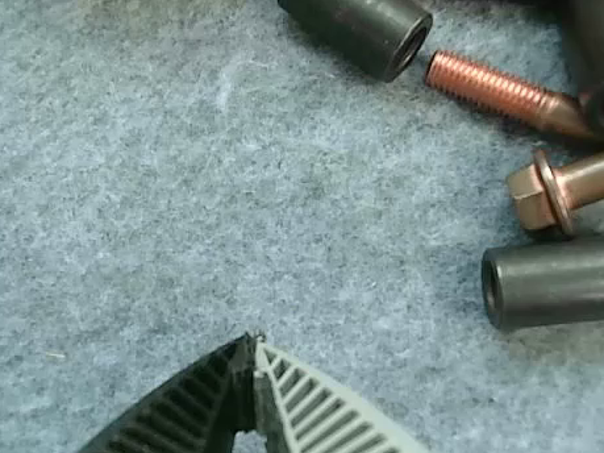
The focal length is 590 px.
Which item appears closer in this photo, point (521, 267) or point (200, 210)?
point (521, 267)

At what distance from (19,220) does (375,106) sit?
0.310 ft

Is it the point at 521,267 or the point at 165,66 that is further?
the point at 165,66

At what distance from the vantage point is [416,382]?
133 mm

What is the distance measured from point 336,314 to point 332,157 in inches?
1.49

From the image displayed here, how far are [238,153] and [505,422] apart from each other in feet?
0.287

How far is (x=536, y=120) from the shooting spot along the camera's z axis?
0.136 m

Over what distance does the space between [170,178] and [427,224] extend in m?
0.064

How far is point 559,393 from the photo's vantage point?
12.9 cm

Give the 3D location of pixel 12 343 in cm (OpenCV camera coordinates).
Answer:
(-7.2, 2.9, 14.5)

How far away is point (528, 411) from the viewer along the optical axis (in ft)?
0.422

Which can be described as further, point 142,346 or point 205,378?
point 142,346

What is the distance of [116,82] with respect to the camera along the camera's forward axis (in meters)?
0.155

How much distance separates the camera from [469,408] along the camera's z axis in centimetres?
13.0

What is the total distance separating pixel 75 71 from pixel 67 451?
96 mm

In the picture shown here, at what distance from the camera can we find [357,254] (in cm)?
14.0

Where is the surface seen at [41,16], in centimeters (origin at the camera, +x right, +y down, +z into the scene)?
(-7.0, -5.6, 16.2)

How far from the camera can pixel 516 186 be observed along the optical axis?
13.0 cm

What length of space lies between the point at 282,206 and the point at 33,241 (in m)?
0.064

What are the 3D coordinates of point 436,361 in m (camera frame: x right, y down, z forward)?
(0.030, 0.030, 0.133)

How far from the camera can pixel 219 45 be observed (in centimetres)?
15.4
